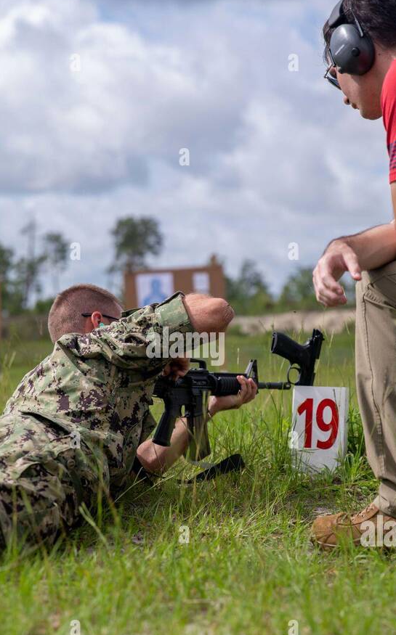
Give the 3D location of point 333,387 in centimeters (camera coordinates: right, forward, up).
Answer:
(55, 350, -28)

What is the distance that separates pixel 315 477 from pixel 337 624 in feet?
5.03

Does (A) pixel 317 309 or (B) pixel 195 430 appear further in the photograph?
(A) pixel 317 309

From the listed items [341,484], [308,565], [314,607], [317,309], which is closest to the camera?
[314,607]

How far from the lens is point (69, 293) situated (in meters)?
3.22

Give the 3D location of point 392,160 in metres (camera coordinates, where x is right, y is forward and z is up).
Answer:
(0.54, 2.43, 0.43)

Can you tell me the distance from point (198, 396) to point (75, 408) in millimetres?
477

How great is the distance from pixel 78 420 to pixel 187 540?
536 millimetres

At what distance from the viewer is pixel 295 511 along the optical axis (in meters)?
3.06

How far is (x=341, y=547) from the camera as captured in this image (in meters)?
2.52

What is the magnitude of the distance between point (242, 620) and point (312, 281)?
3.30ft

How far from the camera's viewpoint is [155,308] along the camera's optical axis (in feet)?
9.61

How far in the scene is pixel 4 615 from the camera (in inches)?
76.8

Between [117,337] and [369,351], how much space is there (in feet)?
2.69

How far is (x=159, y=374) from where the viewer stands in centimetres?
294

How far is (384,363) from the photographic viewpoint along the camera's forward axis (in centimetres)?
253

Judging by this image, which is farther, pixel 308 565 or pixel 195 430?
pixel 195 430

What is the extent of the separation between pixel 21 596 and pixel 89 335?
1.05 m

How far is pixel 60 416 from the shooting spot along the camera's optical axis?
2736 millimetres

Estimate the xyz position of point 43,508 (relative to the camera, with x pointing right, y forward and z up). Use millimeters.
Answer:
(-440, 2408, -543)

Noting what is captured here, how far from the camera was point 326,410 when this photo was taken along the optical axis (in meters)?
3.45

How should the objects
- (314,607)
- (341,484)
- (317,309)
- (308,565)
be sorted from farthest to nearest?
(317,309)
(341,484)
(308,565)
(314,607)

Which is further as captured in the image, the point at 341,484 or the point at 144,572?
the point at 341,484
